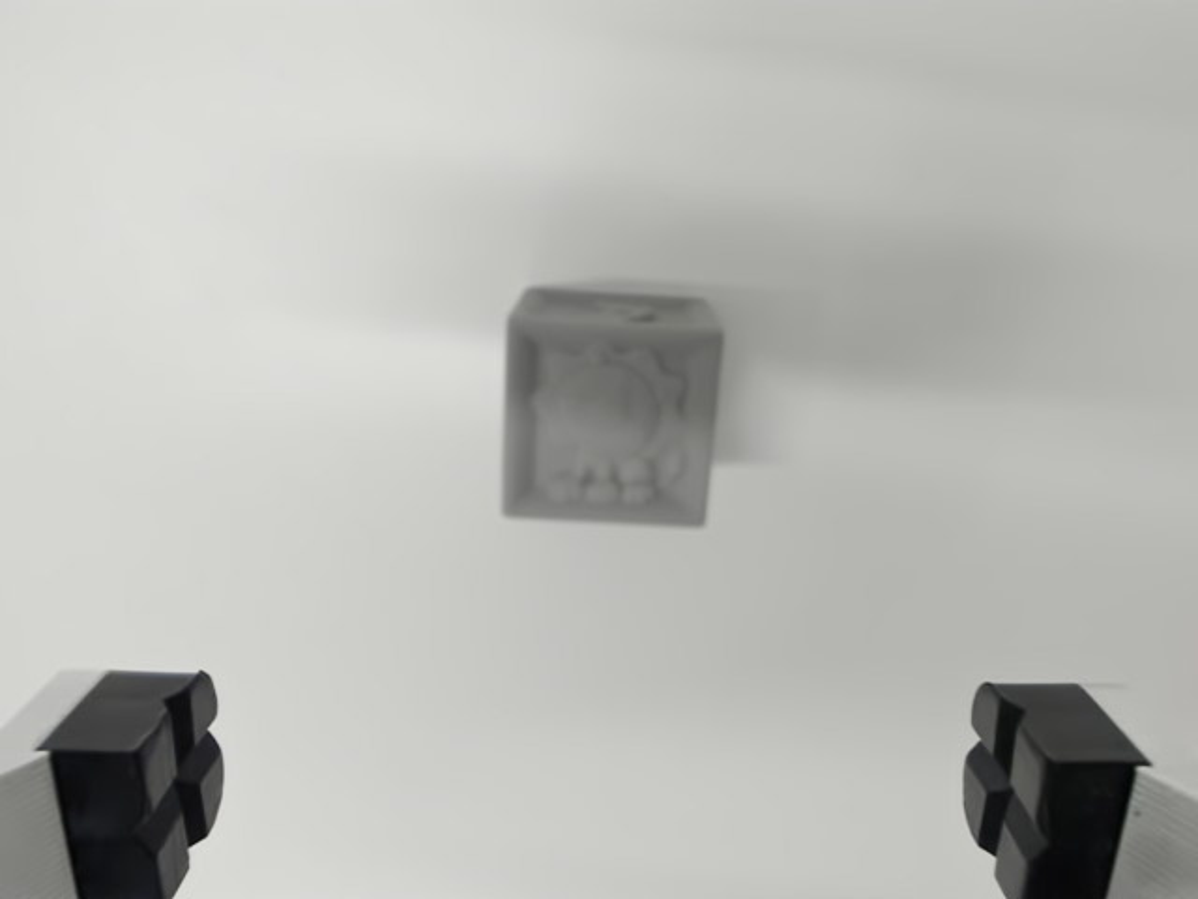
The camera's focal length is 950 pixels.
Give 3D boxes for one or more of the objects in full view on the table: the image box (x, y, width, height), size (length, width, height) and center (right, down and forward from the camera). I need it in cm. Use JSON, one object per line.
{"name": "gray cube block", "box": [504, 288, 219, 238], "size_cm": [5.3, 5.3, 5.1], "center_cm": [0.4, -1.4, 26.7]}

